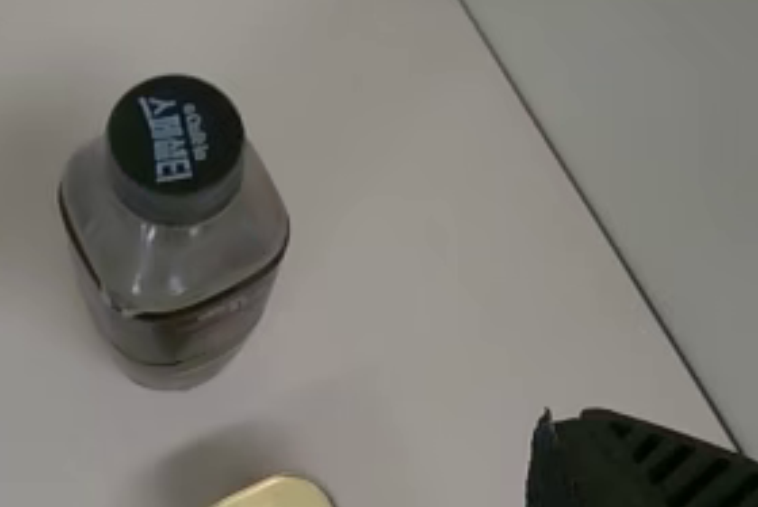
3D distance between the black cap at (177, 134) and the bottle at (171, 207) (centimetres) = 2
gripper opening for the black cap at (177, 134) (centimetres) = 4
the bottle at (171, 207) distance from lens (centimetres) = 30
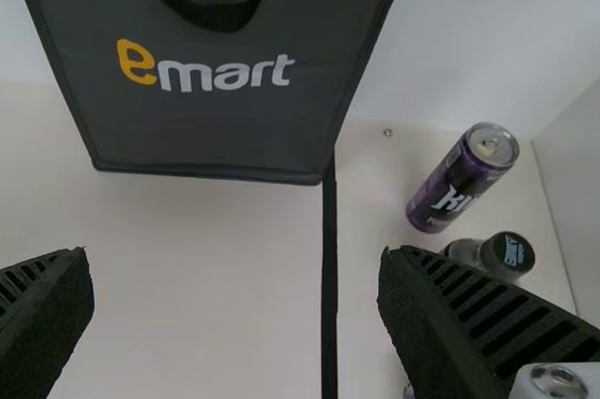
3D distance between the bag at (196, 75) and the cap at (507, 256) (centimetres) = 30
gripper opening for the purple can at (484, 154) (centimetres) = 5
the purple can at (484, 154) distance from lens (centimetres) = 42
